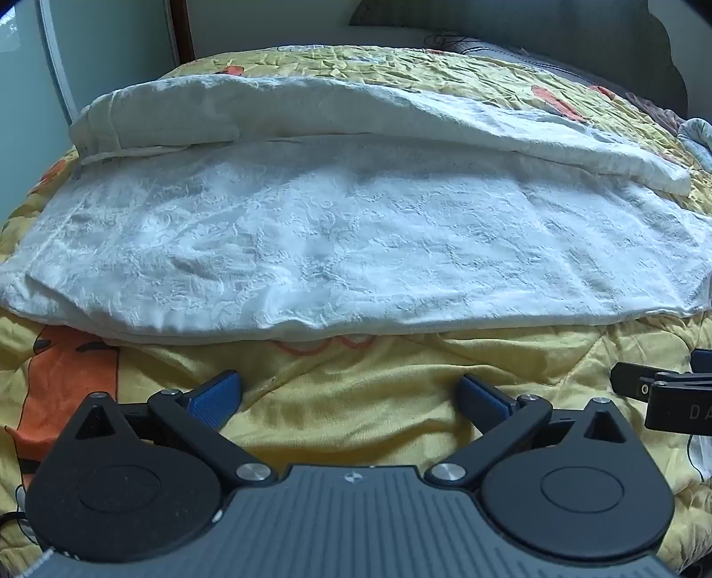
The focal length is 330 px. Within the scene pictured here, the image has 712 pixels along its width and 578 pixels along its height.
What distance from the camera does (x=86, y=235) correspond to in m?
0.196

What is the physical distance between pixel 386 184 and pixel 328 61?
0.424 meters

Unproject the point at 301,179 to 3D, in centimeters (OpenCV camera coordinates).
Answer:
(-3.6, -8.7, 22.9)

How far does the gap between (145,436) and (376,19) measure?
1.536 meters

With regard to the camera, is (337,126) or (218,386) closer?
(218,386)

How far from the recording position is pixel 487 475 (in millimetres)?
61

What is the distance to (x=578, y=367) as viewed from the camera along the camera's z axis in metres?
0.147

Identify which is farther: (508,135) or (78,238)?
(508,135)

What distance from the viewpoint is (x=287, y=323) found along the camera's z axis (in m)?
0.152

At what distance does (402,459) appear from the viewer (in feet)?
0.406

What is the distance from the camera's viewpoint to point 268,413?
5.46 inches

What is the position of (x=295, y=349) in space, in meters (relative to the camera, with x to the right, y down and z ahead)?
(-0.027, 0.024, 0.155)

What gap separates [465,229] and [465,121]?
4.58 inches

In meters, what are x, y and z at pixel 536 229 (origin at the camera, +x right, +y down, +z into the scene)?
(0.135, -0.051, 0.211)

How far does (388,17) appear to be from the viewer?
1003 millimetres

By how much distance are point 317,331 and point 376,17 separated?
4.814 feet

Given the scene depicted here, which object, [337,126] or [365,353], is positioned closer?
[365,353]

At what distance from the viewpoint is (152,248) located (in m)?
0.171

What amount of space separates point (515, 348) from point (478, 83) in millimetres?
490

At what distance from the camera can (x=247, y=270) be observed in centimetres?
17.2

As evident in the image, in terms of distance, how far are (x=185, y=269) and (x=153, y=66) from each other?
1388 millimetres

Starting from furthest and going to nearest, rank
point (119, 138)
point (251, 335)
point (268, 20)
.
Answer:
1. point (268, 20)
2. point (119, 138)
3. point (251, 335)

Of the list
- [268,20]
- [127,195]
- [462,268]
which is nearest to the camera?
[462,268]
